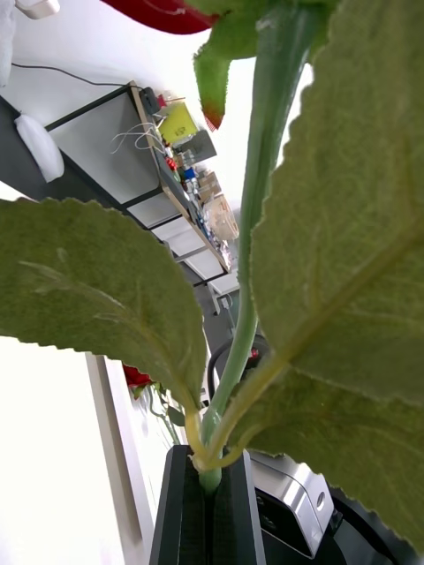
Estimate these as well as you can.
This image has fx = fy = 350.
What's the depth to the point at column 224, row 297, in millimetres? From the lens, the point at column 224, row 297 is about 5517 millimetres away.
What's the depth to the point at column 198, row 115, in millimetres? From the lens, the point at column 198, row 115 is about 2351 millimetres away.
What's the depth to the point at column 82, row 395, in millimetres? From the lens, the point at column 82, row 395 is about 463 millimetres away.
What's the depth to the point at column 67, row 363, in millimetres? From the lens, the point at column 67, row 363 is about 460 millimetres away.
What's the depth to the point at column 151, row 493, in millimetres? From the lens, the point at column 151, row 493 is about 496 millimetres away.
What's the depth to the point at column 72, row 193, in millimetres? From the lens, the point at column 72, row 193 is about 2334 millimetres away.
